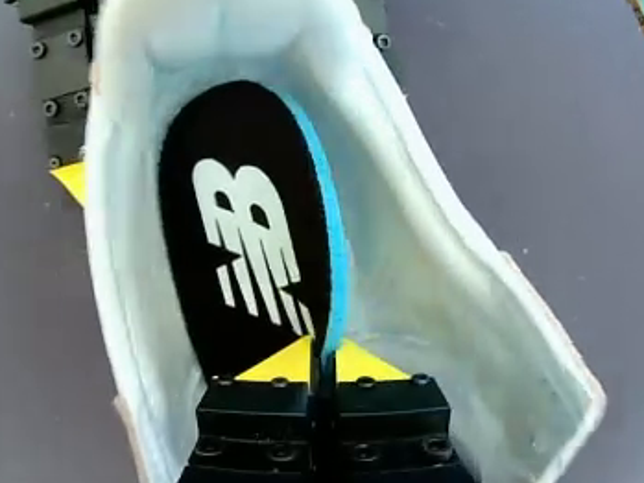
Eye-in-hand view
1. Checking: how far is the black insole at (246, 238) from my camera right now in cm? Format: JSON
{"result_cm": 11.5}
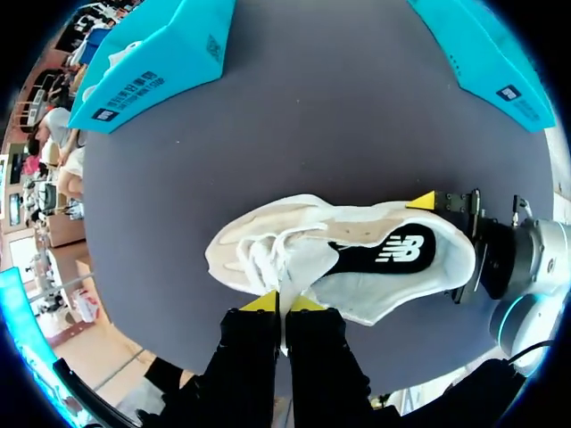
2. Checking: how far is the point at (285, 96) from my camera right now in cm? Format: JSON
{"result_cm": 21.4}
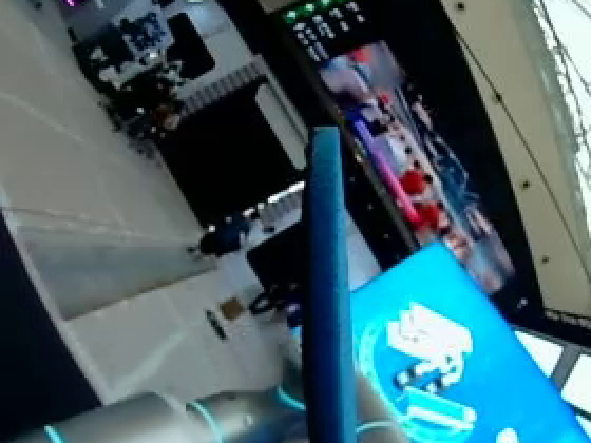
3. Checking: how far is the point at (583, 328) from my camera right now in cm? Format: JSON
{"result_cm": 490.0}
